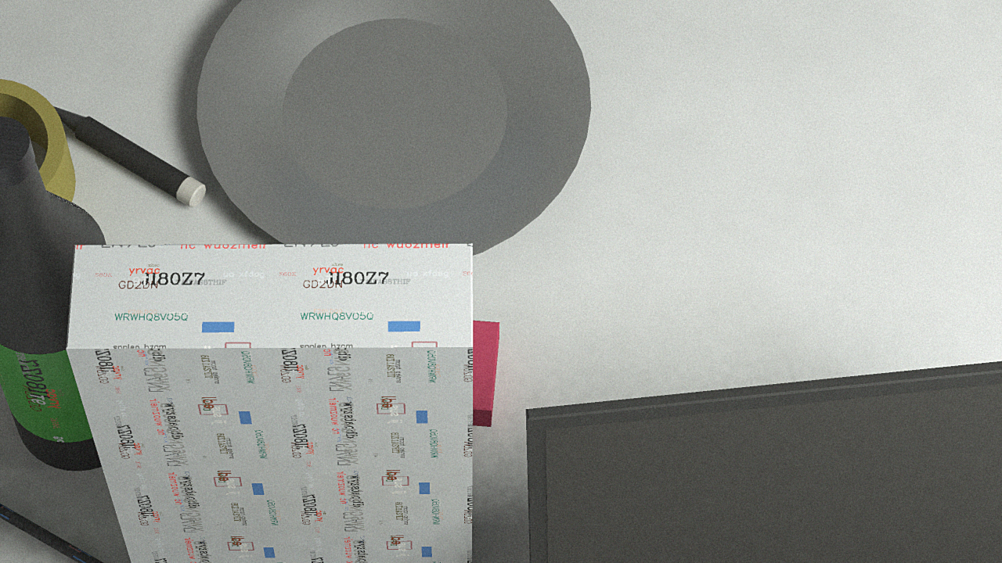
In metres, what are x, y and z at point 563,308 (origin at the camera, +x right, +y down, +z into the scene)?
(0.037, 0.016, 1.533)

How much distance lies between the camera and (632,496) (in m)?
1.33

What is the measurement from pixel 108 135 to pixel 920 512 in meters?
0.55

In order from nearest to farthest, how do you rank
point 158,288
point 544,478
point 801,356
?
point 158,288, point 544,478, point 801,356

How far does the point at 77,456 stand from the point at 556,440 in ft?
1.05

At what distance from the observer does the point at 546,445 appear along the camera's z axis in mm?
1294

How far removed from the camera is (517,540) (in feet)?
4.79

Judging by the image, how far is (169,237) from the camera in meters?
1.55

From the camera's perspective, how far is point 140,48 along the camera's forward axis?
161.8cm

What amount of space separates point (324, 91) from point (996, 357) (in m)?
0.44

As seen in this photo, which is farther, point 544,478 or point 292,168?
point 292,168

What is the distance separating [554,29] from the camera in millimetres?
1607

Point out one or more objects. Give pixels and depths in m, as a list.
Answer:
- marker (134, 158): 1.561 m
- box (280, 399): 1.221 m

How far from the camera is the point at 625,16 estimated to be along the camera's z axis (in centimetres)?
163.4

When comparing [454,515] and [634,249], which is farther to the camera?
[634,249]

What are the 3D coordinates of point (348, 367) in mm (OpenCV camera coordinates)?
(-71, 40, 1193)

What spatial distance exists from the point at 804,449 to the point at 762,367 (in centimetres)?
20.0

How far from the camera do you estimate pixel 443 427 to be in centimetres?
125.1
